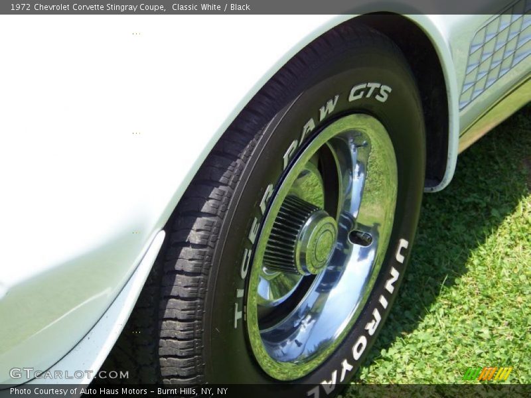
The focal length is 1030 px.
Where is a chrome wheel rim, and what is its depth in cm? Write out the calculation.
Position in the image: (320, 245)
Opposite edges: (275, 377), (368, 116)
Size in pixels = sqrt((368 - 275)**2 + (377 - 116)**2) = 277 px
Real size ~ 44.0 cm
Distance = focal length * real size / size in pixels = 1030 * 44.0 / 277 = 163.6 cm
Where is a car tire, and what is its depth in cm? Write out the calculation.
Position in the image: (289, 229)
Opposite edges: (199, 383), (395, 46)
Size in pixels = sqrt((395 - 199)**2 + (383 - 46)**2) = 390 px
Real size ~ 55.0 cm
Distance = focal length * real size / size in pixels = 1030 * 55.0 / 390 = 145.3 cm
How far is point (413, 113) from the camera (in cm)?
158.4
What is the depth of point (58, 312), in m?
1.23
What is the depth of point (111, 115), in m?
1.21
